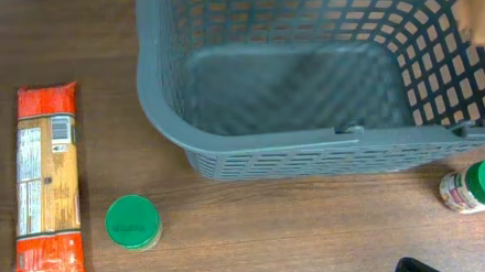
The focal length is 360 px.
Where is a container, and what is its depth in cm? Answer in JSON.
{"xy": [135, 228], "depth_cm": 44.4}
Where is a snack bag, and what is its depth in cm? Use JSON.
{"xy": [49, 239], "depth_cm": 48.6}
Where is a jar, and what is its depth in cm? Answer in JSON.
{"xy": [483, 188], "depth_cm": 48.2}
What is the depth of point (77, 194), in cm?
51.6
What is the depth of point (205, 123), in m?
0.551
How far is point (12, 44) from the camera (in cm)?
61.6
